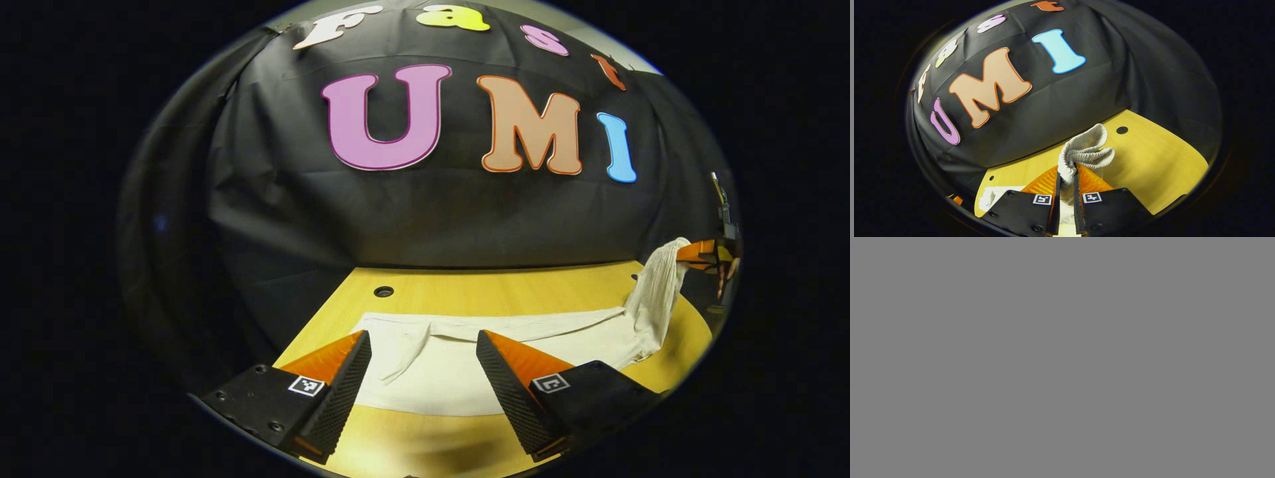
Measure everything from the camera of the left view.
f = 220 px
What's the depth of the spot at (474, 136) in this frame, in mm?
The spot at (474, 136) sits about 438 mm away.
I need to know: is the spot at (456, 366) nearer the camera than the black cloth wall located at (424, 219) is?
Yes.
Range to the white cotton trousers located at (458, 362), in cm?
Somewhere near 30.4 cm.
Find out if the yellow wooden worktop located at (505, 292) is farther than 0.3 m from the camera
Yes.
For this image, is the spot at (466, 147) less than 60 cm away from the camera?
Yes.
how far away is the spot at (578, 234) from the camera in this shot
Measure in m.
It's about 0.550 m away.
